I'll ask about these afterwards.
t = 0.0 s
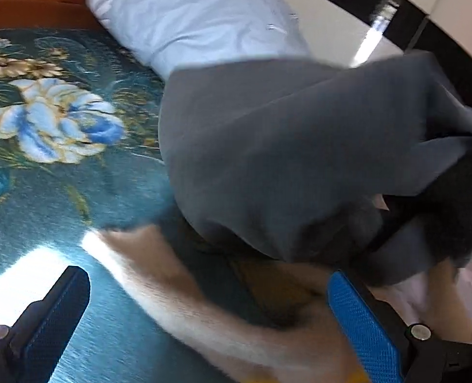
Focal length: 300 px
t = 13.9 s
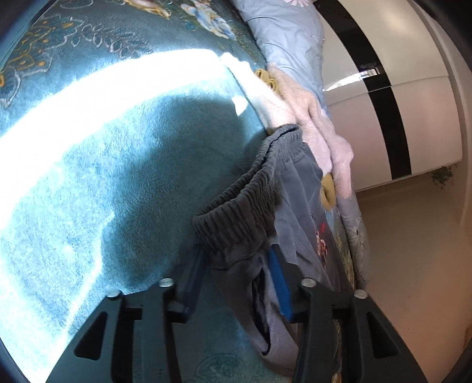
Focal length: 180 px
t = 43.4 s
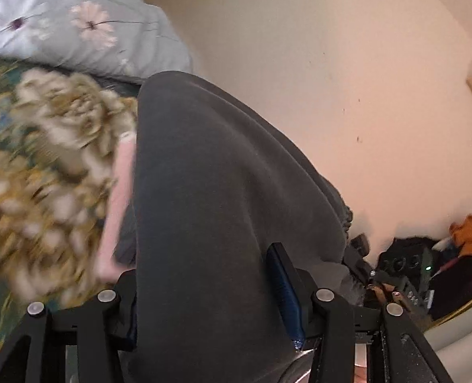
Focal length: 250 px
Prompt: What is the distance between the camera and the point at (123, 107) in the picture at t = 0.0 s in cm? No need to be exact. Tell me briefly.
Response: Maybe 40 cm.

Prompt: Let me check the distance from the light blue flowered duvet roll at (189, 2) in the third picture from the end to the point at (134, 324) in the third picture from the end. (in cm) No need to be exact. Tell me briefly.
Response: I get 52 cm.

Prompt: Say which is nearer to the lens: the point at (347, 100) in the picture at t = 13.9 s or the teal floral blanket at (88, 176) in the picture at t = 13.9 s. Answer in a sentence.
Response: It looks like the teal floral blanket at (88, 176) in the picture at t = 13.9 s is nearer.

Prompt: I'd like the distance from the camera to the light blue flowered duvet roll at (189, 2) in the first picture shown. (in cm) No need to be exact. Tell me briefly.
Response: 47 cm from the camera.

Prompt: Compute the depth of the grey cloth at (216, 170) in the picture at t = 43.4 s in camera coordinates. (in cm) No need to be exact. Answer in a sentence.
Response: The camera is 11 cm from the grey cloth at (216, 170) in the picture at t = 43.4 s.

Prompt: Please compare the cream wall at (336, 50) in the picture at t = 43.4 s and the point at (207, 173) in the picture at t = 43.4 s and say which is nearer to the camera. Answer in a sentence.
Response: That would be the point at (207, 173) in the picture at t = 43.4 s.

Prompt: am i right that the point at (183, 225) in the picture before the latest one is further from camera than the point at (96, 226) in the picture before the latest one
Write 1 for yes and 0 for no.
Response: 1

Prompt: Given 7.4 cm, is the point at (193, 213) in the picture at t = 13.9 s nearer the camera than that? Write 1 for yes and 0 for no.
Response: 0

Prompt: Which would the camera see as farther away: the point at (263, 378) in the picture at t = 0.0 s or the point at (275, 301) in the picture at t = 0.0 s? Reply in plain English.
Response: Farther: the point at (275, 301) in the picture at t = 0.0 s

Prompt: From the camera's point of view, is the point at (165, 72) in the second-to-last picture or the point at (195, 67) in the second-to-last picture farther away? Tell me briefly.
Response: The point at (195, 67) in the second-to-last picture is further.

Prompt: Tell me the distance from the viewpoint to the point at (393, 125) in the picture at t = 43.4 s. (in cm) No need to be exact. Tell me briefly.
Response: Roughly 137 cm.

